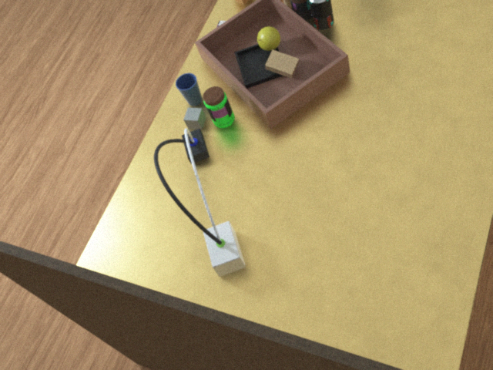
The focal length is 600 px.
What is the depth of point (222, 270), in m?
1.52
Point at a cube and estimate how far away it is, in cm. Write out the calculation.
Location: (194, 118)
Endpoints: (183, 118), (205, 118)
Size in pixels = 205 - 183 = 22 px
True size ≈ 6.6 cm
Depth = focal length · true size / size in pixels = 600 · 6.6 / 22 = 180.0 cm
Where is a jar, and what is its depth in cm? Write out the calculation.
Location: (219, 107)
Endpoints: (210, 88), (227, 126)
Size in pixels = √((227 - 210)² + (126 - 88)²) = 42 px
True size ≈ 12.8 cm
Depth = focal length · true size / size in pixels = 600 · 12.8 / 42 = 182.9 cm
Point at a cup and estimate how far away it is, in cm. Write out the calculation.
Location: (189, 89)
Endpoints: (183, 74), (194, 105)
Size in pixels = √((194 - 183)² + (105 - 74)²) = 33 px
True size ≈ 10.1 cm
Depth = focal length · true size / size in pixels = 600 · 10.1 / 33 = 183.6 cm
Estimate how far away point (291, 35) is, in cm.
192.5
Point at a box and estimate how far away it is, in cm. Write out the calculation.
Location: (282, 64)
Endpoints: (268, 59), (295, 68)
Size in pixels = √((295 - 268)² + (68 - 59)²) = 28 px
True size ≈ 9.0 cm
Depth = focal length · true size / size in pixels = 600 · 9.0 / 28 = 192.9 cm
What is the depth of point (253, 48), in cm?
192.4
